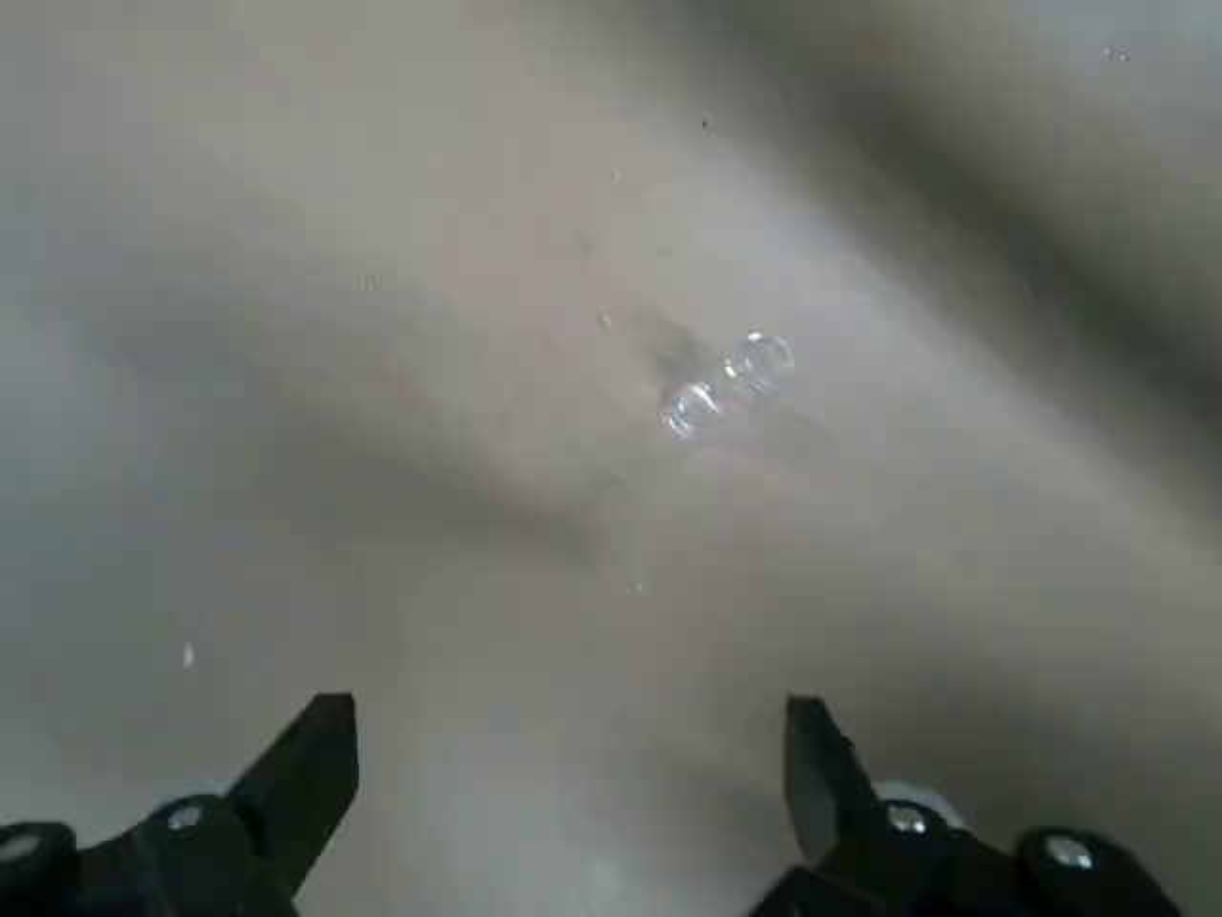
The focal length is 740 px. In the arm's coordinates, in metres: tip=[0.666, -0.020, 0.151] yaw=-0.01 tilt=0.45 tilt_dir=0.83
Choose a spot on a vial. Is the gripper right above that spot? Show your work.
Vial: pixel (726, 383)
Where the gripper would land: (484, 668)
Gap right in the picture: about 0.111 m
Gap up in the picture: about 0.130 m
Picture right, in the arm's axes = (cos(yaw), sin(yaw)) = (cos(-0.01), sin(-0.01)) = (1.000, -0.010)
Picture up, in the arm's axes = (-sin(yaw), cos(yaw)) = (0.010, 1.000)
Move = gap right * picture right + gap up * picture up = 0.111 * (1.000, -0.010) + 0.130 * (0.010, 1.000) = (0.112, 0.129) m
Goal = tip + move = (0.666, -0.020) + (0.112, 0.129) = (0.778, 0.109) m
Length of the move = sqrt(0.112^2 + 0.129^2) = 0.171 m
Lined up (within 0.02 m)? 0.171 >= 0.02, so no
